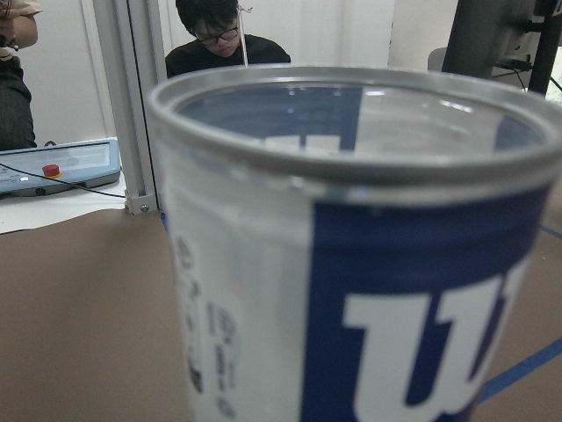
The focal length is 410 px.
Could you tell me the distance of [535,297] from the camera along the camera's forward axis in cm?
37.4

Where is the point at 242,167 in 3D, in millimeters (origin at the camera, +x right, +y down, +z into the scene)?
(-11, -13, 121)

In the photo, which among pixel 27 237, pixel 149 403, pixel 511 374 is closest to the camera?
pixel 149 403

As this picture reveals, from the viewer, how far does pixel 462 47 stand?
0.823 m

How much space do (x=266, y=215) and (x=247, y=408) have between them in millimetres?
125

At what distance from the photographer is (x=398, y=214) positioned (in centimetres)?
12.3

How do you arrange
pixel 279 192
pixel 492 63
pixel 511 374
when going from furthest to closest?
1. pixel 492 63
2. pixel 511 374
3. pixel 279 192

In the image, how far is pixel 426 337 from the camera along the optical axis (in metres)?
0.149

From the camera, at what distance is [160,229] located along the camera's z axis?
479 millimetres

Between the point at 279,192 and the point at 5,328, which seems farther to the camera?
the point at 5,328

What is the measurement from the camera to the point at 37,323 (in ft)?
1.128

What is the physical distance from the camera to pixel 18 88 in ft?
4.150

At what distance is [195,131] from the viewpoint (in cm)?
12.8

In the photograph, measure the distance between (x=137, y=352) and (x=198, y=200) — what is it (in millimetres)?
231

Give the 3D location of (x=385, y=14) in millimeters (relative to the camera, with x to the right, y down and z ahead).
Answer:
(540, -1029, 2115)

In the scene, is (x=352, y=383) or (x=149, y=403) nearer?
(x=352, y=383)

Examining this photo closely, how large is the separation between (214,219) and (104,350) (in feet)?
0.808

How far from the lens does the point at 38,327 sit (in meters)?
0.340

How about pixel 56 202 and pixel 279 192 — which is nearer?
pixel 279 192

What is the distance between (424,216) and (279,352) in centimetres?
6.3

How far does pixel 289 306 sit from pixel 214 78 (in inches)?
6.03

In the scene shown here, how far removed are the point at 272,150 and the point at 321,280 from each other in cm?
4.1

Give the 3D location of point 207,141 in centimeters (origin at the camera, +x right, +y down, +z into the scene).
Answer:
(-2.3, -2.2, 12.6)
